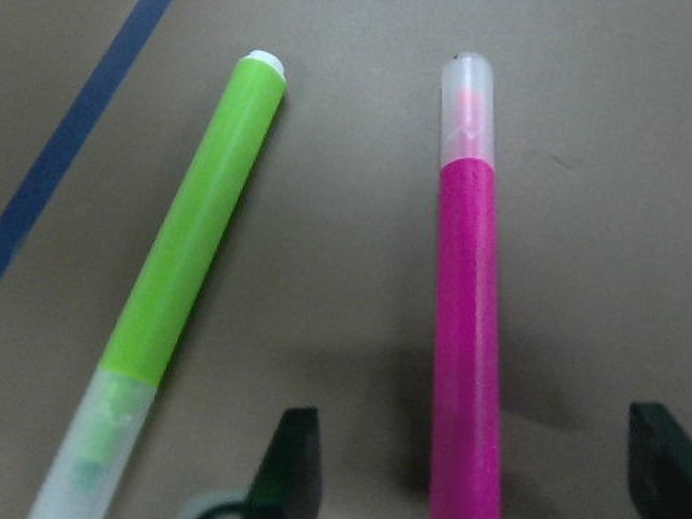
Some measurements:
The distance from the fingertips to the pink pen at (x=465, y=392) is 1 centimetre.
